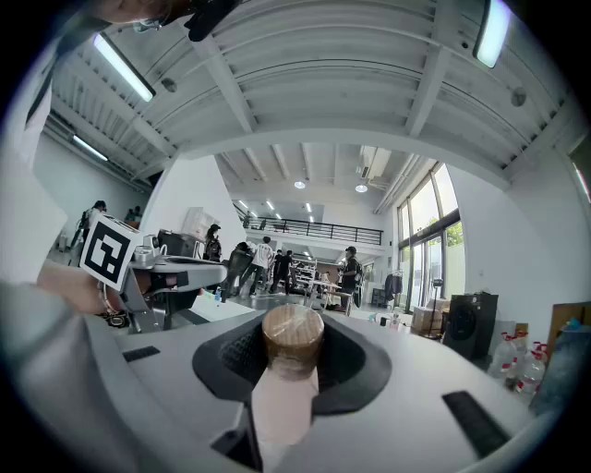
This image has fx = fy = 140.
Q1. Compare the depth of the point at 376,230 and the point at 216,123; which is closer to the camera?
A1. The point at 216,123.

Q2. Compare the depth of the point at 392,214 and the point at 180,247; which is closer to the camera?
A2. The point at 180,247.

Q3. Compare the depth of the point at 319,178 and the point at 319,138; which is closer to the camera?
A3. The point at 319,138.

